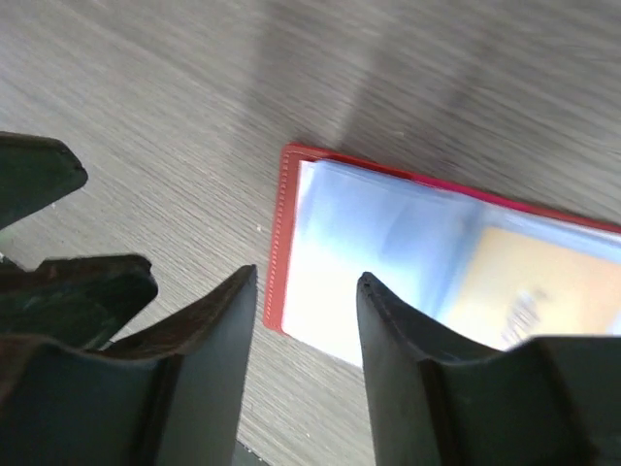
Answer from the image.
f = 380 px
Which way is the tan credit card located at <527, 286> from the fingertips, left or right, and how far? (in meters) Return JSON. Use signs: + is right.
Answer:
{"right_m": 0.083}
